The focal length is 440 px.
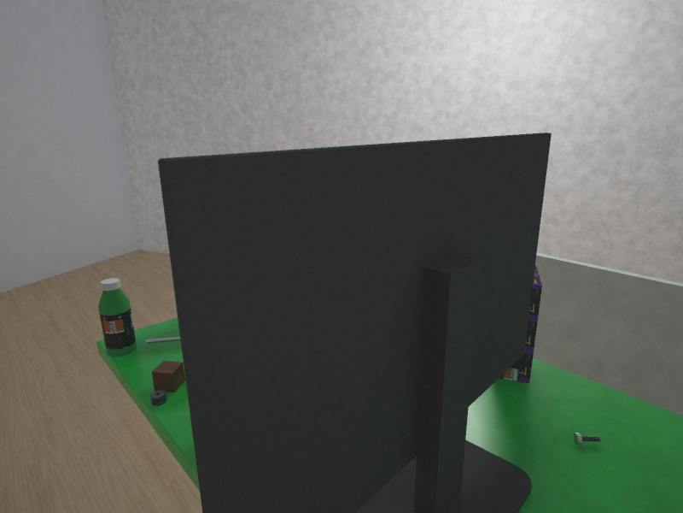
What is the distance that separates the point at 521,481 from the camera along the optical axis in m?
0.504

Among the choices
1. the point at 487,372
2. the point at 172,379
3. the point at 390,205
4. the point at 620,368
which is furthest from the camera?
the point at 620,368

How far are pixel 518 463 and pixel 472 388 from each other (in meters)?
0.117

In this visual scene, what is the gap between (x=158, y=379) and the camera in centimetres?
69.2

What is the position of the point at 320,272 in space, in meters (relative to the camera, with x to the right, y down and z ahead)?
(-0.014, 0.011, 0.295)

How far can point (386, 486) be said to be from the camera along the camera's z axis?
1.637 ft

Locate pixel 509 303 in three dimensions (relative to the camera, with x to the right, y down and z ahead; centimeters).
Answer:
(21.2, 5.9, 56.0)

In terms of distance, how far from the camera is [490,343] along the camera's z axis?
0.540 meters

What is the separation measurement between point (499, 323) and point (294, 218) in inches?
14.78

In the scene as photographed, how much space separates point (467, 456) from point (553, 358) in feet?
2.040

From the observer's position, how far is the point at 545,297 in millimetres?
1042

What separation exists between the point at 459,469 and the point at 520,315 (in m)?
0.226

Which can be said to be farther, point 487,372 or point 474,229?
point 487,372

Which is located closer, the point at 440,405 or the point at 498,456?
the point at 440,405

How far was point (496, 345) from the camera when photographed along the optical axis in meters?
0.557

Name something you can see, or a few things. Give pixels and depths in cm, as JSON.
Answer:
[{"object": "bottle", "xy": [116, 319], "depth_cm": 78.5}, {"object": "gear", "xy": [158, 398], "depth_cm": 65.9}, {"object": "cube", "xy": [168, 376], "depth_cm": 68.7}]

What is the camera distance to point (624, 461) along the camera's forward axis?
21.51 inches

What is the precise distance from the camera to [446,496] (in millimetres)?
461
